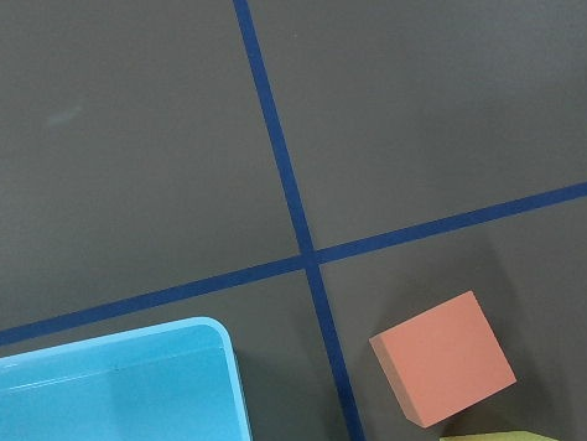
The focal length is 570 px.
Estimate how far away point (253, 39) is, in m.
0.419
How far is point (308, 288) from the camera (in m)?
0.400
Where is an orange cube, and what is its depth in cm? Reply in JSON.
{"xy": [443, 362], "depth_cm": 34.0}
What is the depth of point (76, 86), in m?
0.408
